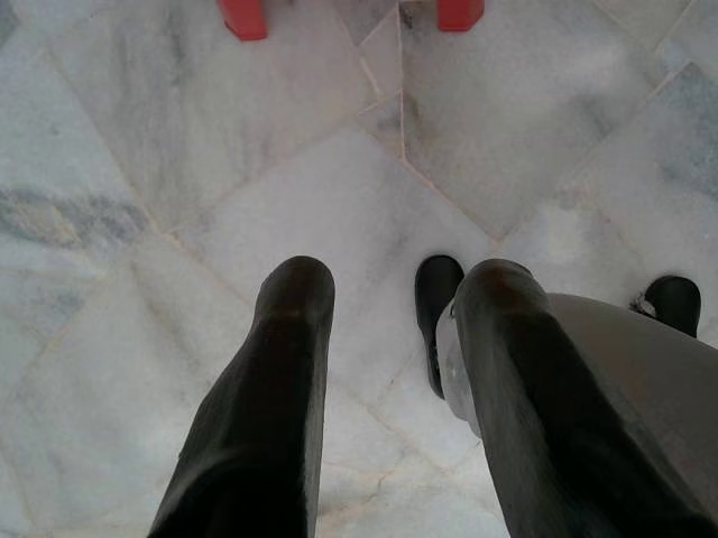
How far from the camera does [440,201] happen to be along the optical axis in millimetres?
622

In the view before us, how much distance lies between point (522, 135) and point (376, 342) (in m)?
0.344

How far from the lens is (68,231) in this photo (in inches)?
26.09

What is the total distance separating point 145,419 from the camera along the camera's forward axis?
0.678 m

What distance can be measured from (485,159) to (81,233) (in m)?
0.584

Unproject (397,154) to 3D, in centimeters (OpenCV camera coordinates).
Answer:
(4.6, -15.8, 62.1)

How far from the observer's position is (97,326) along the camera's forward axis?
671 millimetres

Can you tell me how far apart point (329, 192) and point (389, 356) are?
244 millimetres

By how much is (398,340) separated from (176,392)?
13.20 inches

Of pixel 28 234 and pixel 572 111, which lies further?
pixel 28 234

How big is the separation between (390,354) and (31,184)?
22.72 inches

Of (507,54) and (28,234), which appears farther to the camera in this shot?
(28,234)

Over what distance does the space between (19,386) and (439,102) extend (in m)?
0.746

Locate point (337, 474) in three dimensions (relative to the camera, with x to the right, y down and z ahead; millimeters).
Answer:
(-38, 296, 661)

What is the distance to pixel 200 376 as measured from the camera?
26.16 inches

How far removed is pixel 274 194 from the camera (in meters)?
0.635

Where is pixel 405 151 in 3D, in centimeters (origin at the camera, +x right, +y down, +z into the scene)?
(5.7, -16.1, 62.0)

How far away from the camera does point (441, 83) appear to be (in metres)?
0.611

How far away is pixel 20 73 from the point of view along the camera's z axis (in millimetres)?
651

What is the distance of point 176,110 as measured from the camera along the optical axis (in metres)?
0.636
